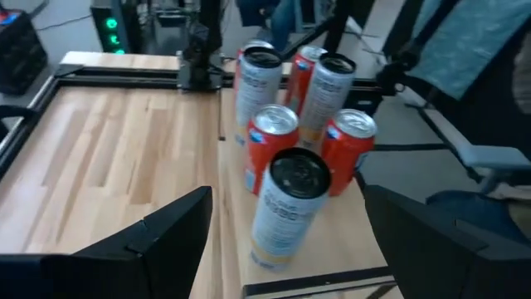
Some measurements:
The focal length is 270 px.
the white can at <260, 75> forward distance from tips along the tool axis: 259mm
the white can at <260, 75> side relative to gripper (left/right): left
vertical error from the gripper axis to the white can at <260, 75>, wrist view: up by 29mm
